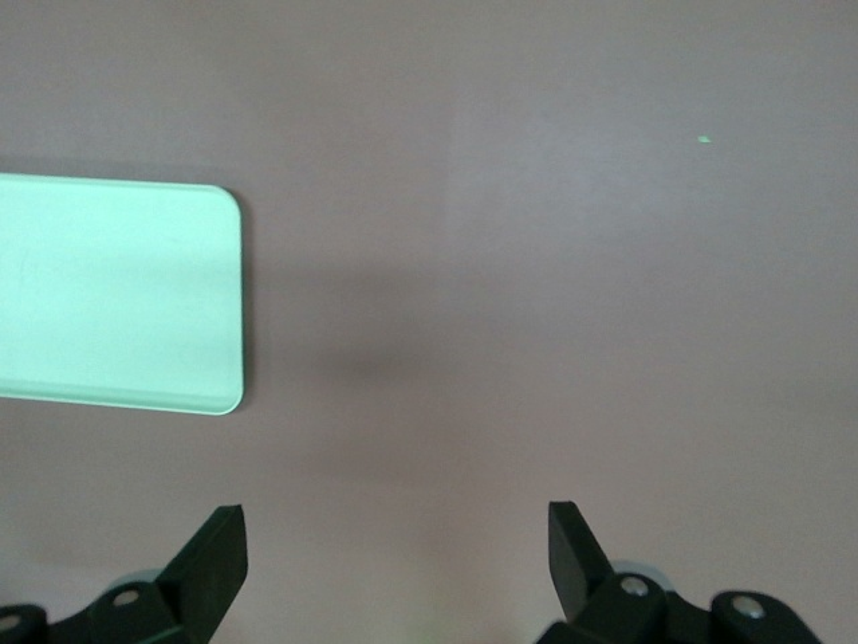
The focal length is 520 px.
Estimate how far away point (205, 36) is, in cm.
53.4
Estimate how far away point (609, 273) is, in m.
0.550
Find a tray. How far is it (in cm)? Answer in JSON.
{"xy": [121, 271], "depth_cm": 59.3}
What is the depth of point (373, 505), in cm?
63.5
